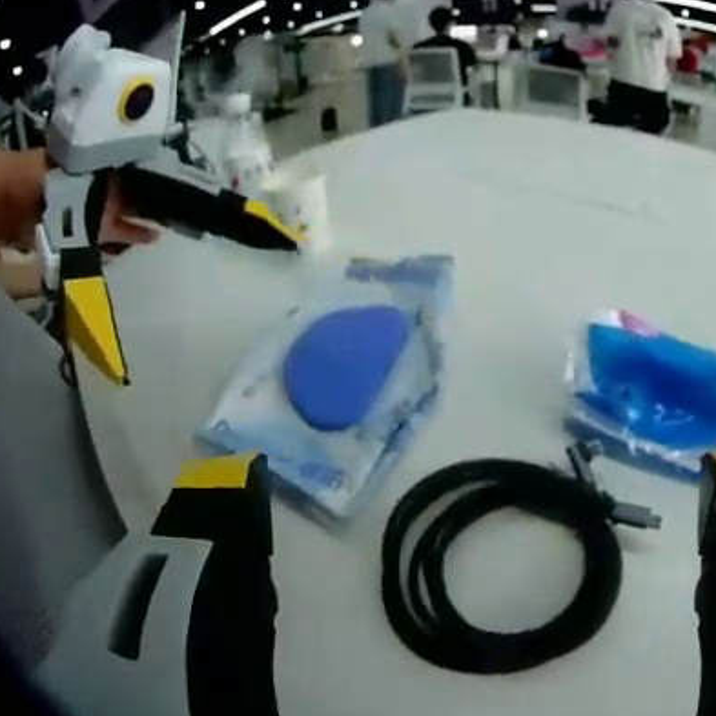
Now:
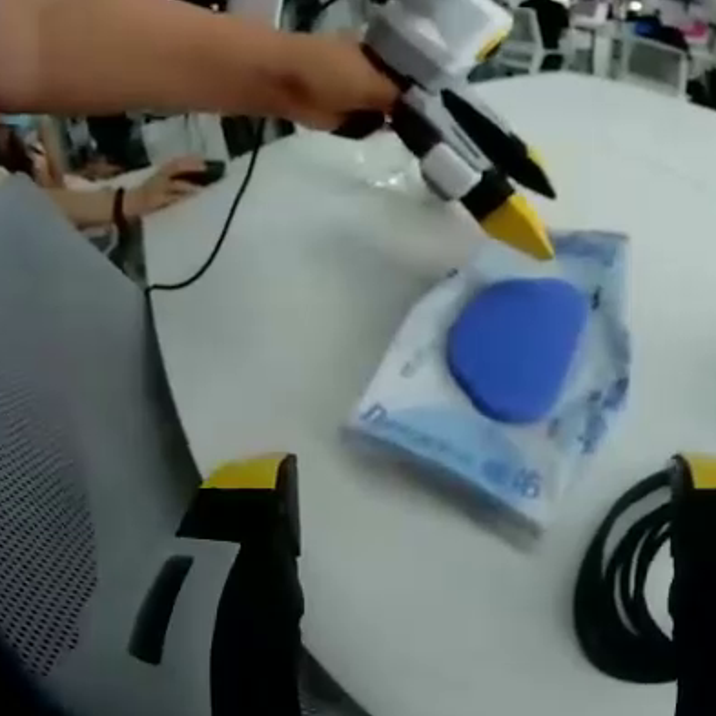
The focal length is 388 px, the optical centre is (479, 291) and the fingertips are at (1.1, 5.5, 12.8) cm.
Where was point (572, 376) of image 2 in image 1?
[387, 387]
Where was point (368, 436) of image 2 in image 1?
[214, 445]
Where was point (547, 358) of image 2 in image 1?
[363, 373]
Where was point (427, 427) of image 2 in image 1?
[260, 436]
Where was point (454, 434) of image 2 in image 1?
[281, 442]
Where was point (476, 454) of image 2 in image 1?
[296, 457]
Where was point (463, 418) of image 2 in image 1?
[290, 428]
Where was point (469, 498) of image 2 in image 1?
[295, 495]
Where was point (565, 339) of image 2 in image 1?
[384, 356]
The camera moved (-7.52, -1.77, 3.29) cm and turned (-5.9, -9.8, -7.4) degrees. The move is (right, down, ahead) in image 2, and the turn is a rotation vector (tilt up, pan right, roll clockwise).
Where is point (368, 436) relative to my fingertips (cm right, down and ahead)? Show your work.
Match in image 1: (214, 445)
Lens distortion: too large to triangulate
Estimated depth: about 16.5 cm
Right of the camera: about -5.1 cm
Down from the camera: about 6.7 cm
Offset = (right, down, depth) - fingertips = (-5.1, 6.7, 16.5) - (1.1, 5.5, 12.8) = (-6.2, 1.2, 3.7) cm
Between the fingers? no
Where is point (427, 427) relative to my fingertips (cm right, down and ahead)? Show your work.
Match in image 1: (260, 436)
Lens distortion: too large to triangulate
Estimated depth: about 17.8 cm
Right of the camera: about -2.5 cm
Down from the camera: about 6.6 cm
Offset = (right, down, depth) - fingertips = (-2.5, 6.6, 17.8) - (1.1, 5.5, 12.8) = (-3.6, 1.1, 5.0) cm
Between the fingers? no
